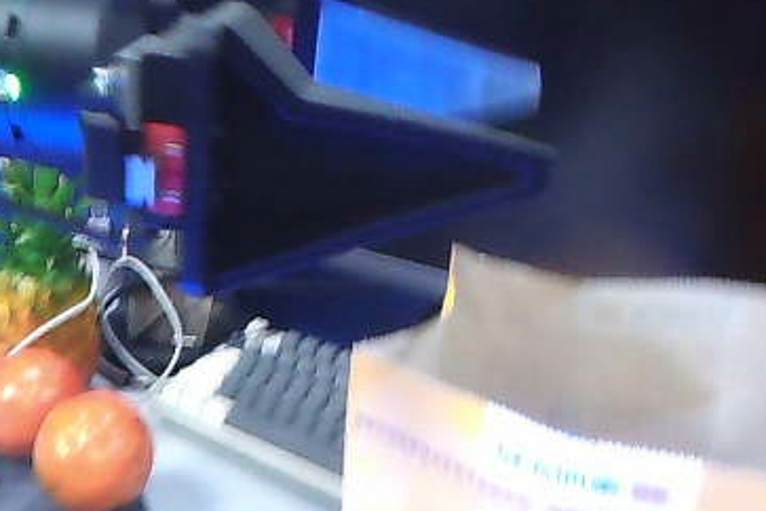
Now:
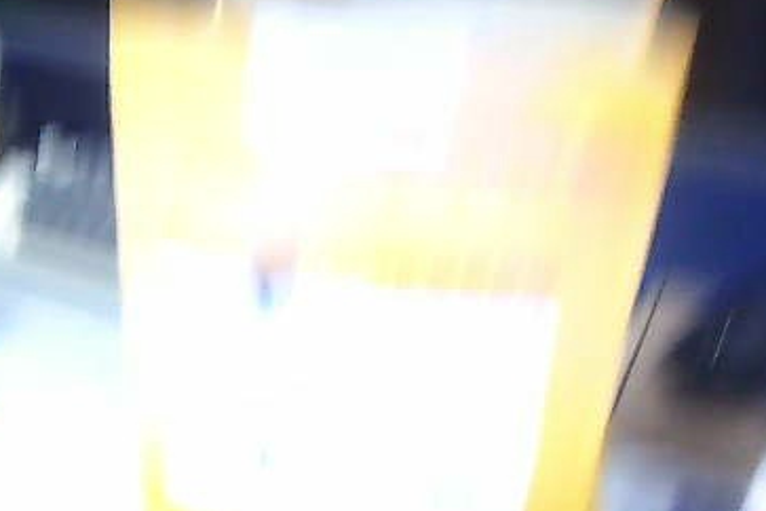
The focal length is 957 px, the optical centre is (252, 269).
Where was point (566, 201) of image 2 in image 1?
out of view
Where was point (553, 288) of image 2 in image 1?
out of view
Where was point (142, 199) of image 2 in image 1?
out of view
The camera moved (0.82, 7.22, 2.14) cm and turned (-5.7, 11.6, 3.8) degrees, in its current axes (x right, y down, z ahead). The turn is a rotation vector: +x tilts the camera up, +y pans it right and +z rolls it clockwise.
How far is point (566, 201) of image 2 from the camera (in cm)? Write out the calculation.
Same point in image 1: out of view, so can't triangulate
Depth by eye: about 23.8 cm
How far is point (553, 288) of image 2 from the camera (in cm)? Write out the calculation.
Same point in image 1: out of view, so can't triangulate
Depth by eye: about 25.0 cm
